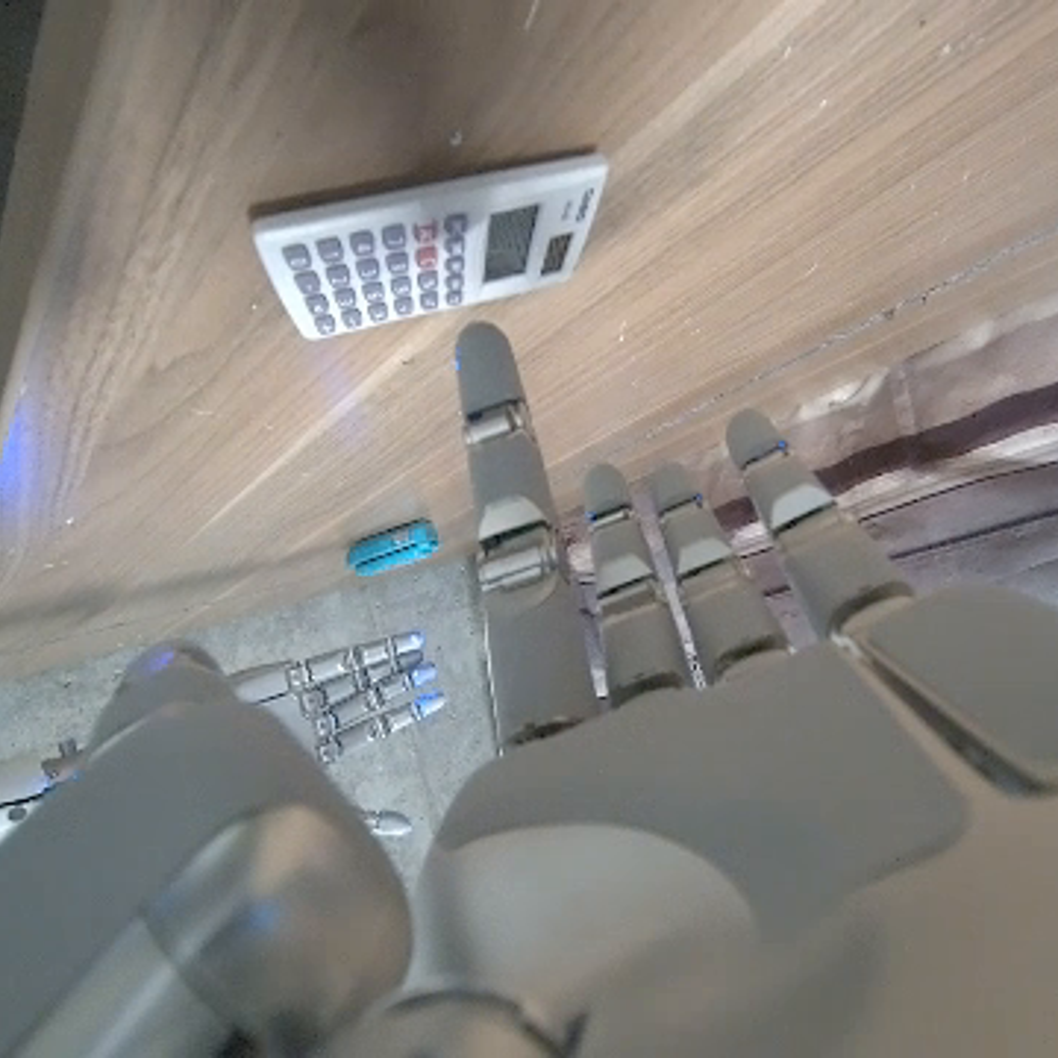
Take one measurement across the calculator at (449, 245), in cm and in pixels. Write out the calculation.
Real span ≈ 8.5 cm
Edges: (271, 281), (591, 217)
Span in pixels = sqrt((591 - 271)^2 + (281 - 217)^2) = 326 px
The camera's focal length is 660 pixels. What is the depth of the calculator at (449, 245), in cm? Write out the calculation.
Depth = focal length * real span / span in pixels = 660 * 8.5 / 326 = 17.2 cm
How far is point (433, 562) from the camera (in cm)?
123.4
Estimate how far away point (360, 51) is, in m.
0.12
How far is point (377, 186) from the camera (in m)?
0.15
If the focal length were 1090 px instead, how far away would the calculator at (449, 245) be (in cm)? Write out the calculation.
Depth = focal length * real span / span in pixels = 1090 * 8.5 / 326 = 28.4 cm
